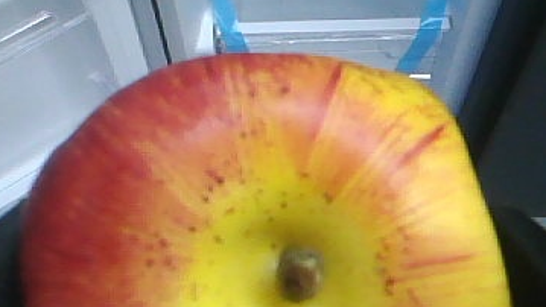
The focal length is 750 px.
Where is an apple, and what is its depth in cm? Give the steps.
Position in the image: (263, 274)
Edge pixels: (22, 256), (499, 256)
Apparent size = 499 - 22 = 477 px
Physical size ~ 6.2 cm
Depth = focal length * physical size / apparent size = 750 * 6.2 / 477 = 9.7 cm
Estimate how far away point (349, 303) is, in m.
0.09
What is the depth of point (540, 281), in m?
0.10
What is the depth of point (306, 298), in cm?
9.4
